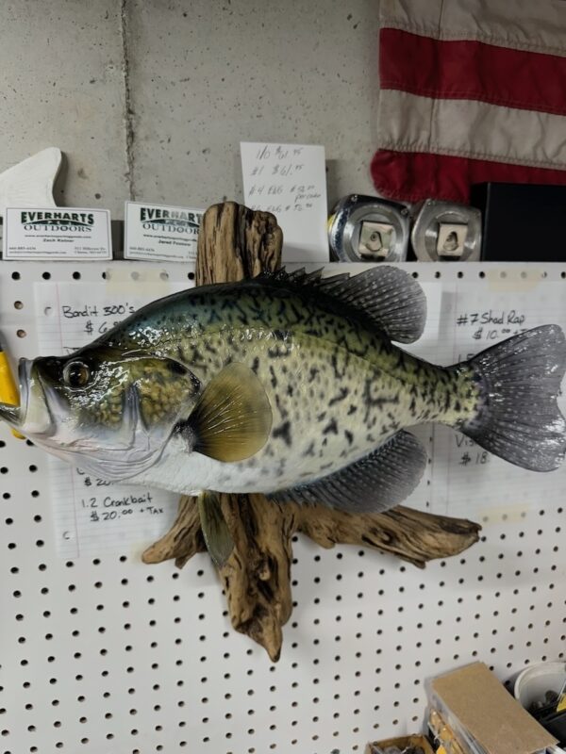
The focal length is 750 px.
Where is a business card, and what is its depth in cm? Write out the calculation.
Location: (160, 232)
Endpoints: (125, 229), (197, 235)
Span in pixels = √((197 - 125)² + (235 - 229)²) = 72 px
Real span ≈ 6.3 cm
Depth = focal length · real span / span in pixels = 750 · 6.3 / 72 = 65.6 cm
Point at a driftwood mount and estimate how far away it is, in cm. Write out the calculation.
Location: (274, 522)
Endpoints: (222, 205), (278, 654)
Span in pixels = √((278 - 222)² + (654 - 205)²) = 452 px
Real span ≈ 38.6 cm
Depth = focal length · real span / span in pixels = 750 · 38.6 / 452 = 64.0 cm
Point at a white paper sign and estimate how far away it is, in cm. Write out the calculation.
Location: (76, 488)
Endpoints: (84, 283), (107, 550)
Span in pixels = √((107 - 84)² + (550 - 283)²) = 268 px
Real span ≈ 24.2 cm
Depth = focal length · real span / span in pixels = 750 · 24.2 / 268 = 67.7 cm
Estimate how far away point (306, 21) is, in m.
0.719
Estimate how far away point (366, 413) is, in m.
0.595
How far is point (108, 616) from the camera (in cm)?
71.0
